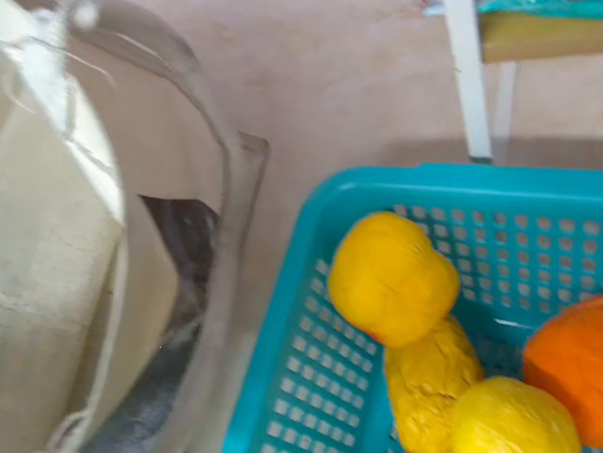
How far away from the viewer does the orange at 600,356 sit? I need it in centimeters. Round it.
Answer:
25 cm
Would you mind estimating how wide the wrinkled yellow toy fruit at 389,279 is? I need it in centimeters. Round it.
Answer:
6 cm
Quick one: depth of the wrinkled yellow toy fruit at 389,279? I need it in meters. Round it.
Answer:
0.27 m
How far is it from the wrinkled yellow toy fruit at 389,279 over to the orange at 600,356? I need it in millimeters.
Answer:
101 mm
